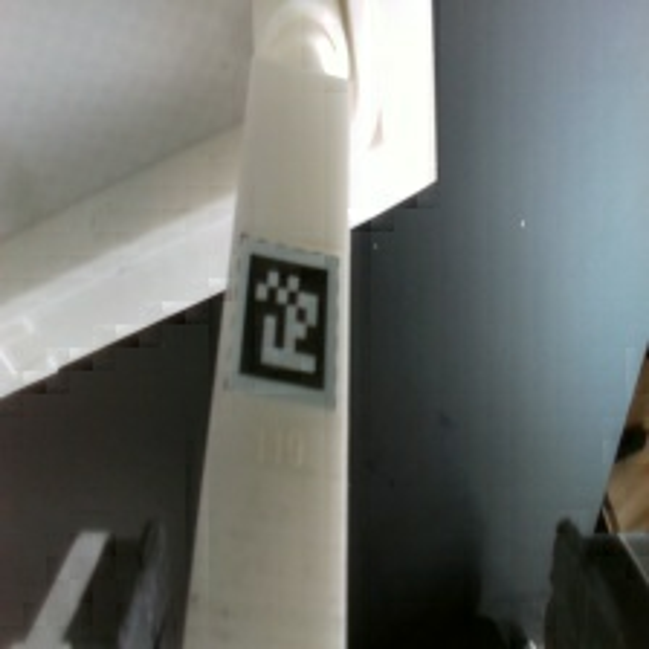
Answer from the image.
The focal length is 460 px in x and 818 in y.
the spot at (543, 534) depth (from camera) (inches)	17
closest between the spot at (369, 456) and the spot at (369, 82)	spot at (369, 82)
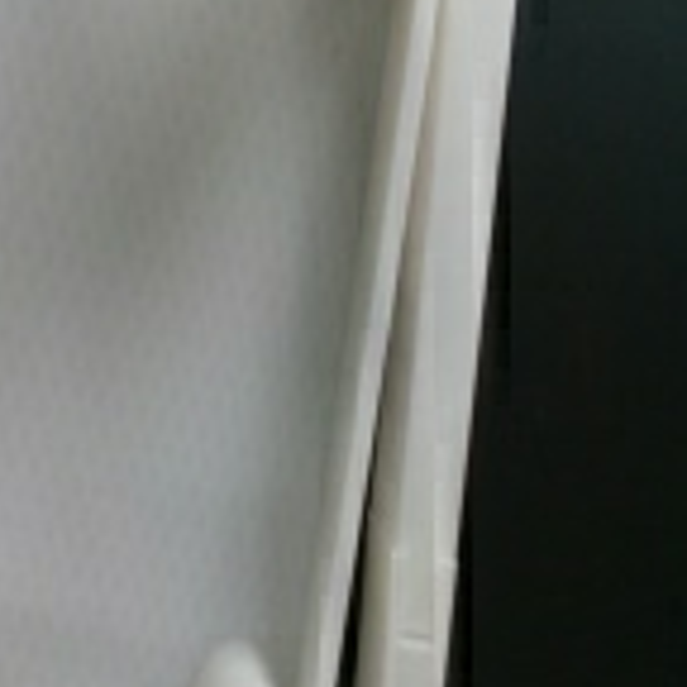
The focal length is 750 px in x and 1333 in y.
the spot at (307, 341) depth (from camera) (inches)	10
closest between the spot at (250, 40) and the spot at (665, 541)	spot at (250, 40)
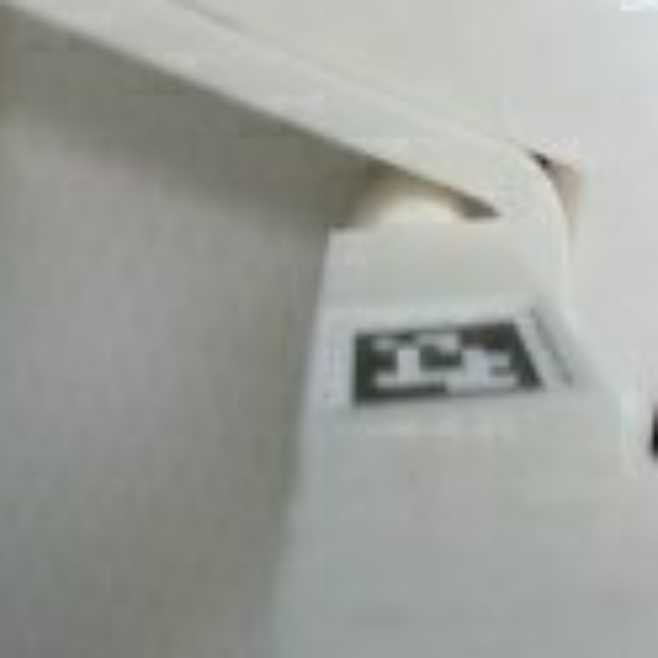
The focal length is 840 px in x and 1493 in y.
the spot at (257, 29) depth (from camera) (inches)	6
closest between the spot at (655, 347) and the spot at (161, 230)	spot at (655, 347)
